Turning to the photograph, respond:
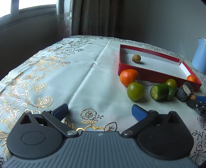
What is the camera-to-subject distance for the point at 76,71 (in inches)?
9.65

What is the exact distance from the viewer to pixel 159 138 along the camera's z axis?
46mm

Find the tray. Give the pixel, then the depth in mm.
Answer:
(154,75), 214 mm

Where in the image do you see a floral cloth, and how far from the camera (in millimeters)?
[57,77], 218 millimeters

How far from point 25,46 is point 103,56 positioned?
2.145 ft

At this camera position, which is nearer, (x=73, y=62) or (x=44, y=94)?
(x=44, y=94)

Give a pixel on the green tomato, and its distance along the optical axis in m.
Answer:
(135, 91), 0.163 m

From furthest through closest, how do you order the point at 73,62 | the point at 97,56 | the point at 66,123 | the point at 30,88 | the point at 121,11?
1. the point at 121,11
2. the point at 97,56
3. the point at 73,62
4. the point at 30,88
5. the point at 66,123

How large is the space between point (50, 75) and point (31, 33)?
0.63 metres

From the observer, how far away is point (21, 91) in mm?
164

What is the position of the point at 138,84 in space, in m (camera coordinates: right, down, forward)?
(0.071, 0.004, 0.169)

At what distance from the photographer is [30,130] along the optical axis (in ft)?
0.17

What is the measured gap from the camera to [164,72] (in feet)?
0.92

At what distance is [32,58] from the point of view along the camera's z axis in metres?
0.31

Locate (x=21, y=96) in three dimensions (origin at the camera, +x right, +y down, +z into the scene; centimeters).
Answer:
(-17.1, 3.1, 15.4)

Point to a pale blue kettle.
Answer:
(199,55)

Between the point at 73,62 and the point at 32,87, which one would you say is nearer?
the point at 32,87

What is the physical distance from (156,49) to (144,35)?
698mm

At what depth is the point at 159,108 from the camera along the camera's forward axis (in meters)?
0.16

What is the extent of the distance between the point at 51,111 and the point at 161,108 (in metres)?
0.19

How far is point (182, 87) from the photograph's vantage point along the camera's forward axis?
0.17 metres
